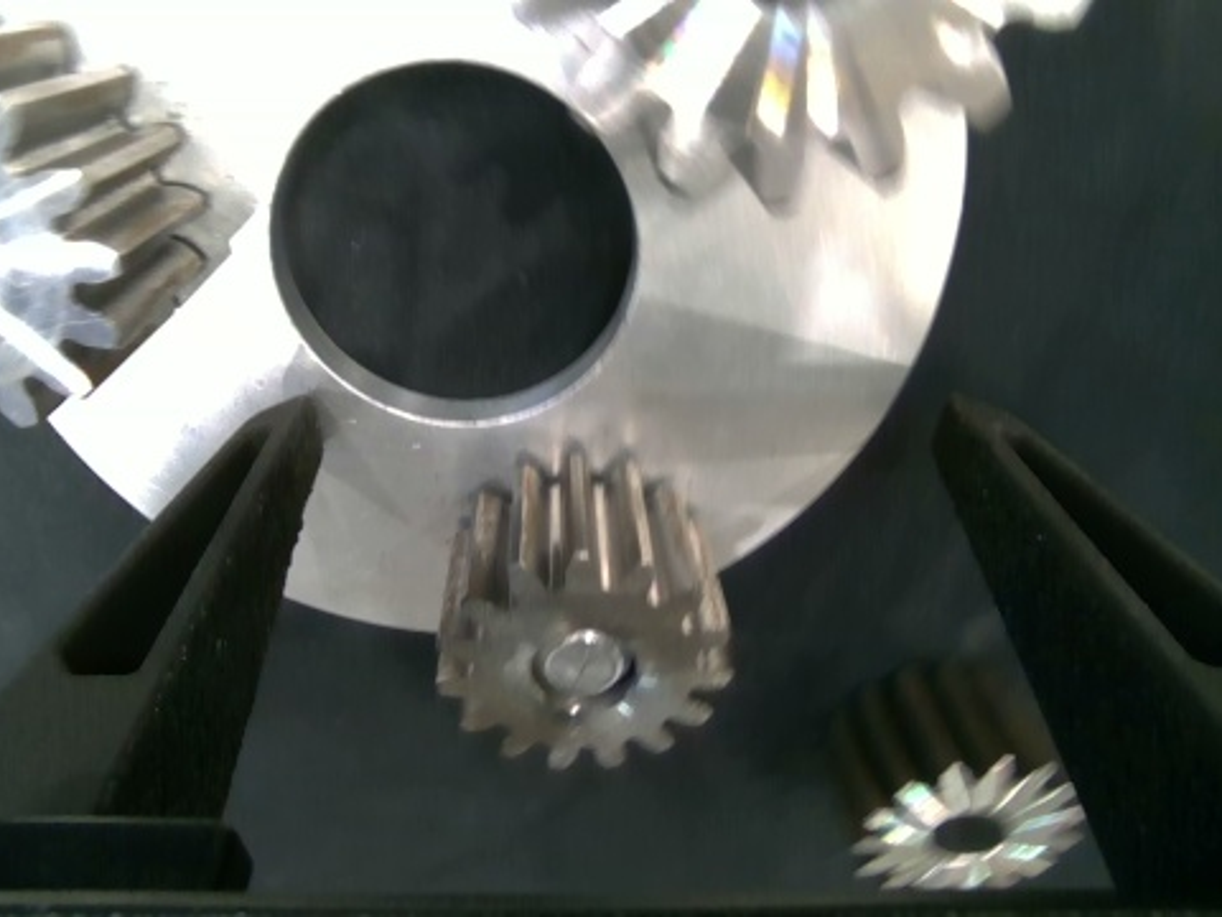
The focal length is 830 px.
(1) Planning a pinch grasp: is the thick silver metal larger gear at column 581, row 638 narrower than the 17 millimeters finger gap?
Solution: No
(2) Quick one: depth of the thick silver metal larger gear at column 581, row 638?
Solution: That's 0.112 meters.
